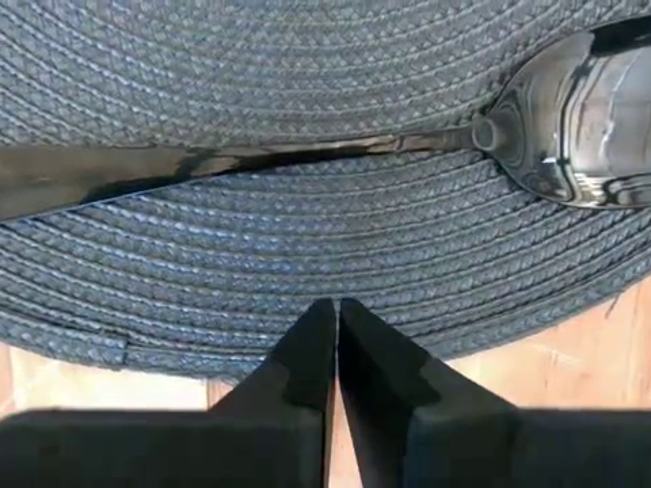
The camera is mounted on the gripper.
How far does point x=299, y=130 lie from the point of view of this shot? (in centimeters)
10.7 cm
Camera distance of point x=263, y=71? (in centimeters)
10.4 cm
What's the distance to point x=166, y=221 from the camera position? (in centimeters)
10.9 cm
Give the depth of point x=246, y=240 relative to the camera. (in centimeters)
11.0 cm
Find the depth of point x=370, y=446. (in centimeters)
7.9 cm
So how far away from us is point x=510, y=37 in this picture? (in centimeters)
11.0 cm
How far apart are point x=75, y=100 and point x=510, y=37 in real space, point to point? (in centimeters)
10.8 cm
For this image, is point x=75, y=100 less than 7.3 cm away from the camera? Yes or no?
no
